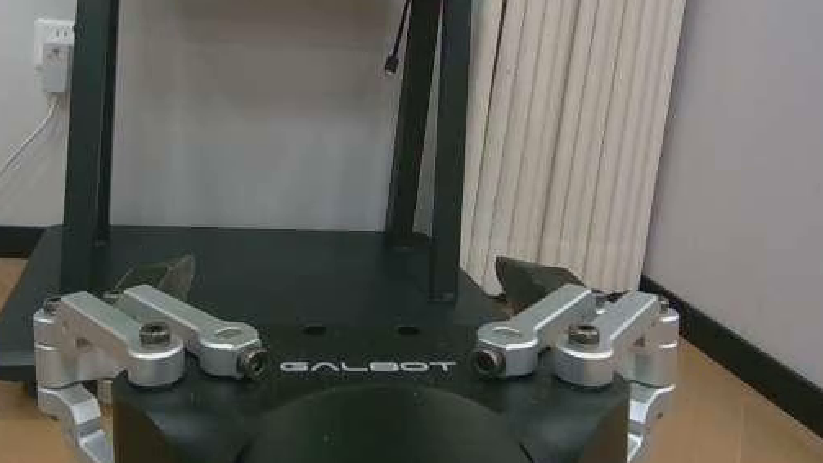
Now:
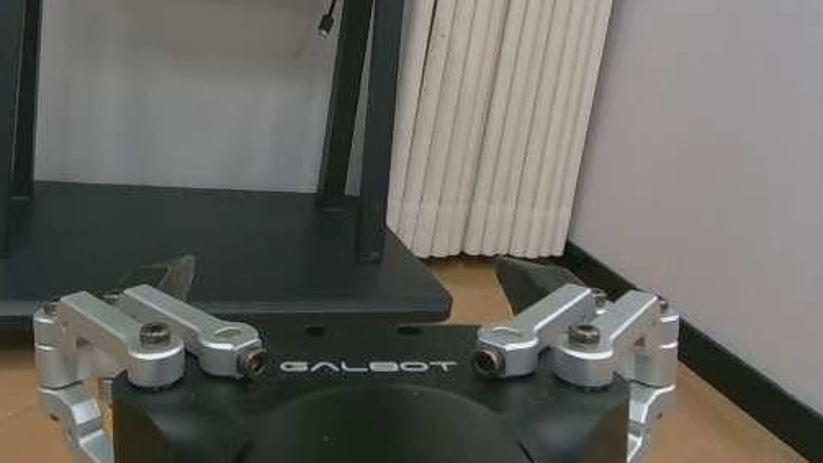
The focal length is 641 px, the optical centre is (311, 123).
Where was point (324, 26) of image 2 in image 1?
[389, 67]
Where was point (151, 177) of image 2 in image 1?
[220, 219]
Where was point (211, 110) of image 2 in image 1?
[278, 151]
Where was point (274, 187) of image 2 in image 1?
[340, 226]
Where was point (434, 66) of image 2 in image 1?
[500, 102]
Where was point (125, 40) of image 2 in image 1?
[194, 85]
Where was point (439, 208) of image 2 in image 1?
[510, 246]
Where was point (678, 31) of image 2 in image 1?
[754, 60]
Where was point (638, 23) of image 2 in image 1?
[711, 52]
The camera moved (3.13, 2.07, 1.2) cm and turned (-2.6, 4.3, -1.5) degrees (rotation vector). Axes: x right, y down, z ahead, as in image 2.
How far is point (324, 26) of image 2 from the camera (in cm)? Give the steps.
Match in image 1: (389, 67)
Lens distortion: small
Without the rotation = (389, 67) rotated by (2.6, -4.3, 1.5) degrees = (343, 39)
Disparity in x = 343 − 324 = 19 px
Pixels from centre = 343 − 311 = 32 px
Depth = (focal length × move right − pixels from centre × move ahead) / disparity = (641 × 3.13 − 32 × 1.2) / 19 = (2006.33 − 38.4) / 19 = 1967.93 / 19 = 103.6 cm
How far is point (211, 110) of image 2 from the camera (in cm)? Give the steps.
Match in image 1: (278, 151)
Lens distortion: small
Without the rotation = (278, 151) rotated by (2.6, -4.3, 1.5) degrees = (229, 120)
Disparity in x = 229 − 211 = 18 px
Pixels from centre = 229 − 311 = -82 px
Depth = (focal length × move right − pixels from centre × move ahead) / disparity = (641 × 3.13 − (-82) × 1.2) / 18 = (2006.33 − (-98.4)) / 18 = 2104.73 / 18 = 116.9 cm
